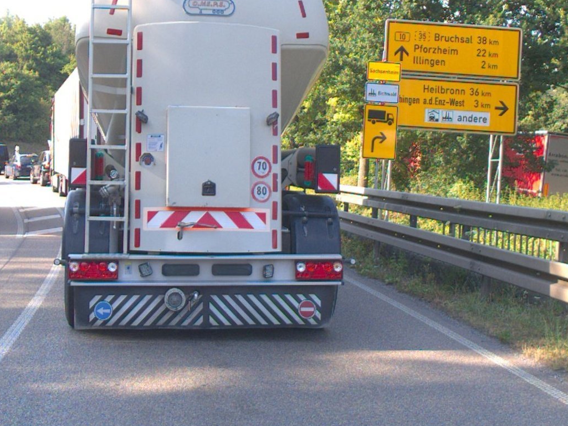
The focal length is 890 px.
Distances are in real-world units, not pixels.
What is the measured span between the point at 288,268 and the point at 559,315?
282 centimetres

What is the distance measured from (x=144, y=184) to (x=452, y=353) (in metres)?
2.96

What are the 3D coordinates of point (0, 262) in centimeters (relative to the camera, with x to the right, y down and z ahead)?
(-424, 72, 1321)

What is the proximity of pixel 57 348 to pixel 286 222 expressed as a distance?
7.34ft

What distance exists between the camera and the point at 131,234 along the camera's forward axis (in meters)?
7.76

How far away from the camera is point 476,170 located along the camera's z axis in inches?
933

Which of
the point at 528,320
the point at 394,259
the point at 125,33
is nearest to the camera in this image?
the point at 125,33

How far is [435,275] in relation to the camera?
1181cm

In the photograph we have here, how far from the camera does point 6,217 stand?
2347 centimetres

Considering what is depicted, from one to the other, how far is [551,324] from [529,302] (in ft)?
4.23

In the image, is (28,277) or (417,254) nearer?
(28,277)

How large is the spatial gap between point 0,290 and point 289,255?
4366mm

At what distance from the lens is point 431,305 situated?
33.8ft

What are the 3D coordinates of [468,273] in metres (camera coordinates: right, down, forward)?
(2.21, 0.69, 11.00)

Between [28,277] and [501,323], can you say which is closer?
[501,323]

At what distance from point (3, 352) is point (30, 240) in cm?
1020

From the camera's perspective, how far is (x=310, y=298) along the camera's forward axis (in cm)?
794

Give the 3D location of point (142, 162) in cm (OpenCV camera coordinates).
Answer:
(-125, -42, 780)

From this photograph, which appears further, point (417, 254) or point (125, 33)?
point (417, 254)

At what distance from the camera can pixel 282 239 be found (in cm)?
793

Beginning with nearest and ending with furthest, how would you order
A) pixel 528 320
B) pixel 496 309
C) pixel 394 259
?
pixel 528 320, pixel 496 309, pixel 394 259

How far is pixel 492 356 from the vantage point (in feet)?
24.9

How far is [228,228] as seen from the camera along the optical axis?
306 inches
